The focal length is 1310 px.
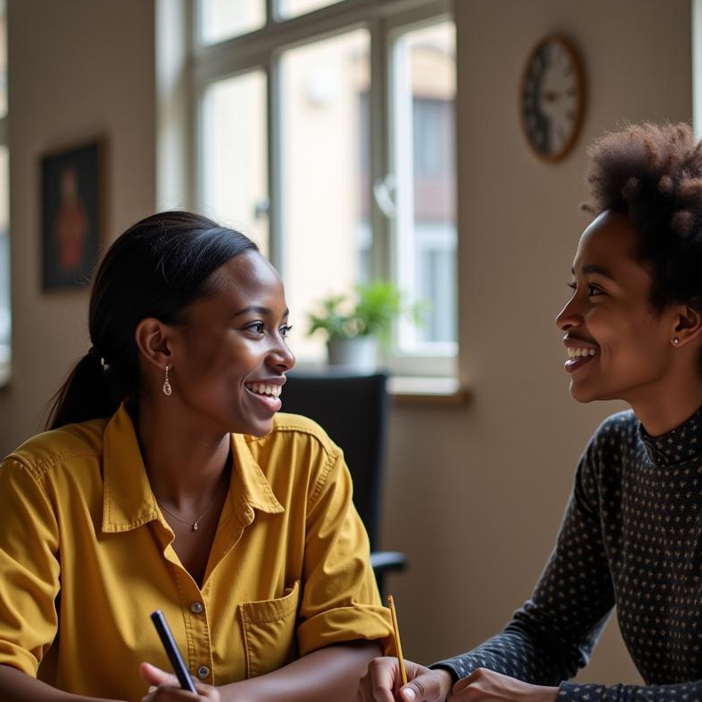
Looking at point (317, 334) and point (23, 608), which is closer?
point (23, 608)

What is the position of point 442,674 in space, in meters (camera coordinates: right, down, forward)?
(0.11, 0.38, 1.54)

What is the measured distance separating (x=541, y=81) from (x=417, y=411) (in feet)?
3.29

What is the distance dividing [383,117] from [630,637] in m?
2.72

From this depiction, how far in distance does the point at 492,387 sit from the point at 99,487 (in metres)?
1.89

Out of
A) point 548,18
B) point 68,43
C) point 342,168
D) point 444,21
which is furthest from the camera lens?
point 68,43

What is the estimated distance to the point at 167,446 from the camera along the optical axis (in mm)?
1788

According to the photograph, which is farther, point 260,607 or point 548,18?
point 548,18

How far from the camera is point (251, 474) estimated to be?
1.78 m

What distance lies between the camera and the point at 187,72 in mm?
5182

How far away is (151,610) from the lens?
5.34 feet

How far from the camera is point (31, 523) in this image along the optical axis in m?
1.59

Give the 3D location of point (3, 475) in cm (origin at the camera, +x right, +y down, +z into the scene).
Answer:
(-43, 15, 164)

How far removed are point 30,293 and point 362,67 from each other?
2.57m

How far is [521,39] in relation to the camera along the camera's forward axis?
3331 mm

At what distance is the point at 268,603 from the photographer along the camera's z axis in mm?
1701

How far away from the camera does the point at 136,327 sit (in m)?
1.81

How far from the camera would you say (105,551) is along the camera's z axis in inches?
64.2

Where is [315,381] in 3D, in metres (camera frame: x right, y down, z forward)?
(-0.09, 0.08, 3.22)

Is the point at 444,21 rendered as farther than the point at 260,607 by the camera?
Yes

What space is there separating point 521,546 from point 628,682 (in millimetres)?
475

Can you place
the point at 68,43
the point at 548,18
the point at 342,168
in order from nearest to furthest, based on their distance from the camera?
the point at 548,18 → the point at 342,168 → the point at 68,43

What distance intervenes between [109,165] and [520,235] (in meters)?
2.70
